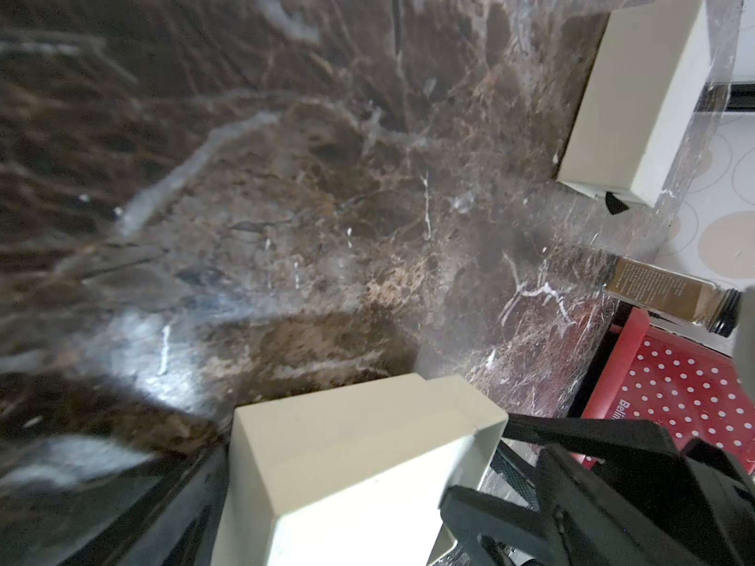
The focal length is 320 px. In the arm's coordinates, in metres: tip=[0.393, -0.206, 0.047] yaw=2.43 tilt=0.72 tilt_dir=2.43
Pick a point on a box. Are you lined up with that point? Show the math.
Box: at (346, 465)
Where the gripper would land, going straight down: (378, 462)
Gap right in the picture ~ -0.009 m
Gap up in the picture ~ 0.006 m
Picture right, in the arm's axes = (cos(yaw), sin(yaw)) = (cos(2.43), sin(2.43)) = (-0.757, 0.653)
Picture up, in the arm's axes = (-sin(yaw), cos(yaw)) = (-0.653, -0.757)
Move = gap right * picture right + gap up * picture up = -0.009 * (-0.757, 0.653) + 0.006 * (-0.653, -0.757) = (0.003, -0.010) m
Target = tip + move = (0.393, -0.206) + (0.003, -0.010) = (0.396, -0.216) m
Distance to move = sqrt(0.003**2 + (-0.010)**2) = 0.010 m
Lined up (within 0.02 m)? 0.010 < 0.02, so yes
